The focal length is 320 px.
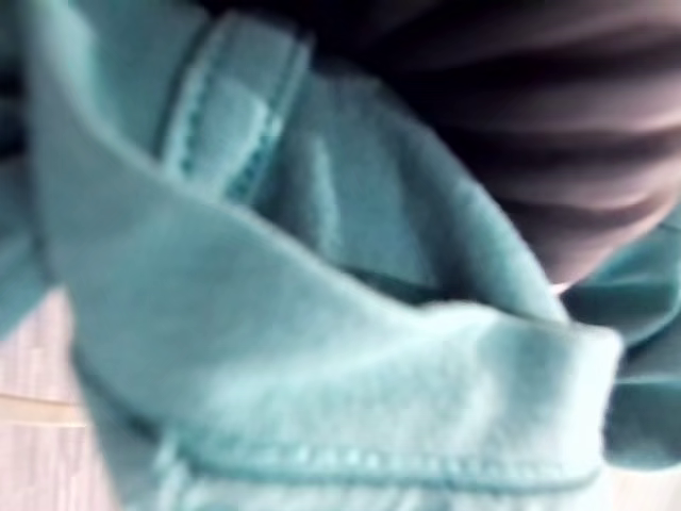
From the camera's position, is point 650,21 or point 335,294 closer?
point 335,294

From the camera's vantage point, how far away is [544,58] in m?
0.061

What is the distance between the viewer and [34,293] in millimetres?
62

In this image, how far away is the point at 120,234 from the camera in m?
0.046

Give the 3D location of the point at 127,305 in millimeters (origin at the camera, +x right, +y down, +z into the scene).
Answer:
(-33, 6, 48)

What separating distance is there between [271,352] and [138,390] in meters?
0.021

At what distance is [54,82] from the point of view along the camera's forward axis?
45 millimetres

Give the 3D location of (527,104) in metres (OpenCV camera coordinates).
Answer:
(0.036, -0.032, 0.065)

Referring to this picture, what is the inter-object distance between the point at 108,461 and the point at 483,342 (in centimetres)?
6.3

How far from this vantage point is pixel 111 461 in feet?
0.159

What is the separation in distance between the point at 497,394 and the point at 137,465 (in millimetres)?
56

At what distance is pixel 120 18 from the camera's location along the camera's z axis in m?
0.050

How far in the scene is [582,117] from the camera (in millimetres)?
65

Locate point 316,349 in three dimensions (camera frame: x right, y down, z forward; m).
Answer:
(-0.005, 0.012, 0.047)

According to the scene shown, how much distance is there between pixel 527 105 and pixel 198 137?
63 mm

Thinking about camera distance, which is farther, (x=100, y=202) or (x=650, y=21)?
(x=650, y=21)

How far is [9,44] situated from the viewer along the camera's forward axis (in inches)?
1.75

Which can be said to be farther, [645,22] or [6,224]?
[645,22]

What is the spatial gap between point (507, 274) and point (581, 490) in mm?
39

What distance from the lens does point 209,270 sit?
4.7 centimetres
